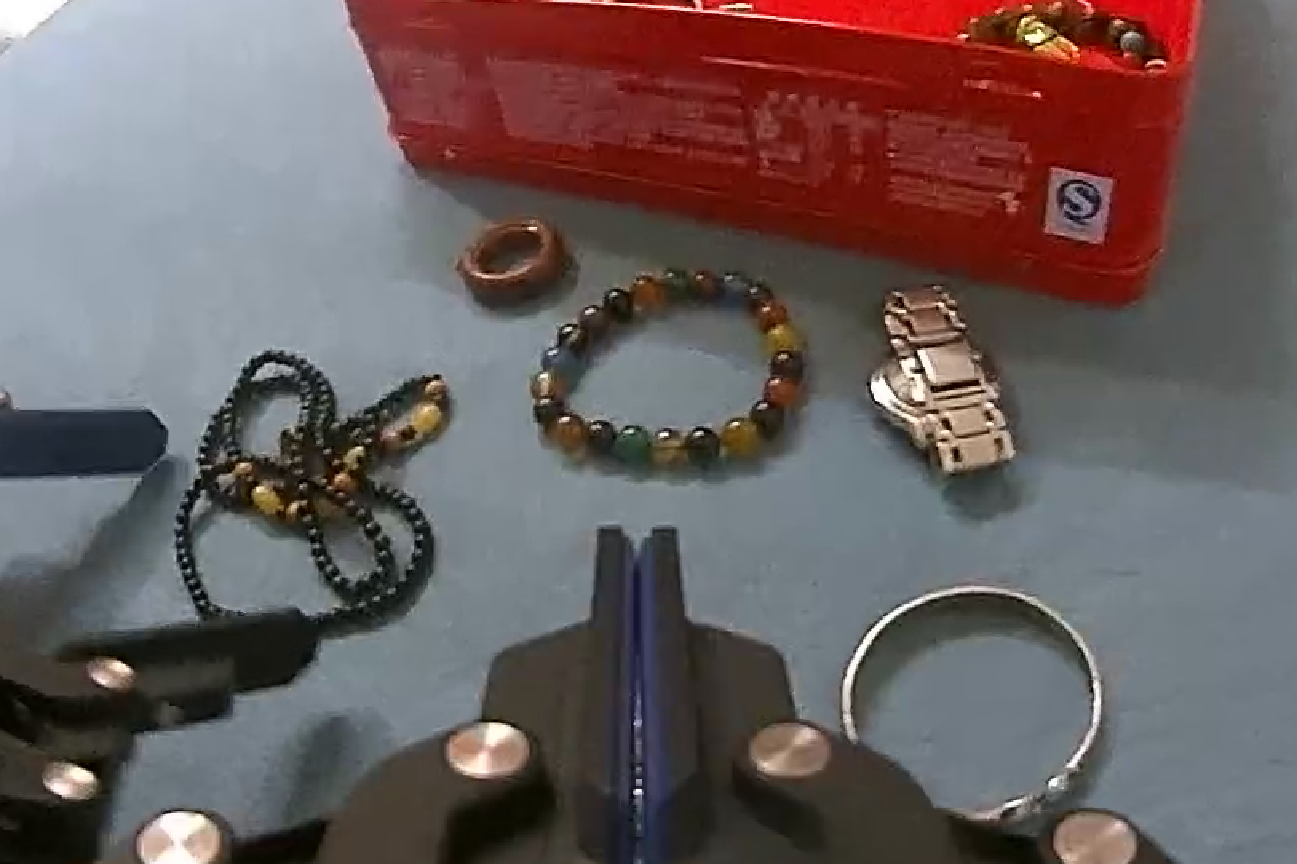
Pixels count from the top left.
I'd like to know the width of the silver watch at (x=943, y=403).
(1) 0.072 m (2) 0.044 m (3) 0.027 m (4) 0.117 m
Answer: 3
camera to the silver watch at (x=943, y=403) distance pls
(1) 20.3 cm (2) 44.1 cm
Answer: 1
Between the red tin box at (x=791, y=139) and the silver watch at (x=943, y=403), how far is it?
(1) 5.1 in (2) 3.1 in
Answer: 2
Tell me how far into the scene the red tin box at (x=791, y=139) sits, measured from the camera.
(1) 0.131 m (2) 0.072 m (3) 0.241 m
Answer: 3
